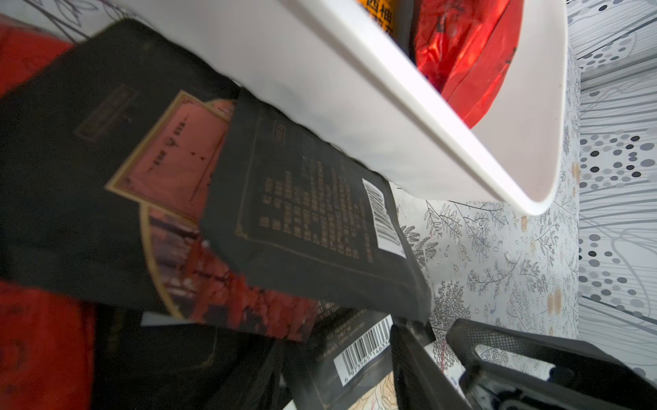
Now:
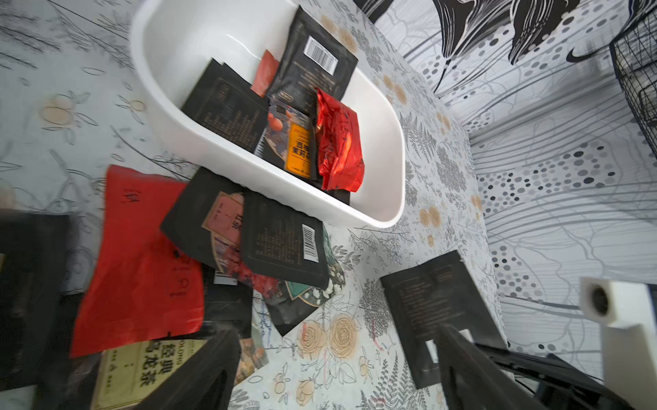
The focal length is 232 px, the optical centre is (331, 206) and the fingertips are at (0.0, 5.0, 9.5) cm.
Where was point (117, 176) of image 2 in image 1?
out of view
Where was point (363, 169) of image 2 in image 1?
[500, 82]
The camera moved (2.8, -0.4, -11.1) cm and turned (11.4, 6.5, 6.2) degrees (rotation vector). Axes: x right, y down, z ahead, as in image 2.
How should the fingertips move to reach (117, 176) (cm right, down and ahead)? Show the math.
Match in image 1: out of view, so can't triangulate
Estimated depth ≈ 14.4 cm
Right of the camera = (x - centre x) * depth / focal length = (117 - 331) * 14.4 / 232 = -13.3 cm
Down from the camera = (y - centre y) * depth / focal length = (176 - 206) * 14.4 / 232 = -1.9 cm
Offset = (right, down, depth) - fingertips = (-13.3, -1.9, 14.4) - (0.0, 5.0, 9.5) = (-13.3, -6.9, 4.9) cm
Between the fingers? no
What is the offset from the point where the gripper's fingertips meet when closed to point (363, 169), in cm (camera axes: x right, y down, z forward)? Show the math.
Match in image 1: (500, 82)
Lens distortion: small
Corrected for the turn = (500, 82) rotated by (-11.4, -6.5, -6.2) degrees = (441, 129)
Parallax in x = 441 - 363 = 78 px
Pixels from centre = 441 - 331 = 110 px
Depth = (focal length * move right - pixels from centre * move ahead) / parallax = (232 * 2.8 - 110 * (-11.1)) / 78 = (649.6 - (-1221)) / 78 = 1870.6 / 78 = 24.0 cm
Right of the camera ≈ 3.2 cm
Down from the camera ≈ -3.5 cm
Offset = (right, down, depth) - fingertips = (3.2, -3.5, 24.0) - (0.0, 5.0, 9.5) = (3.2, -8.5, 14.5) cm
Between the fingers? no
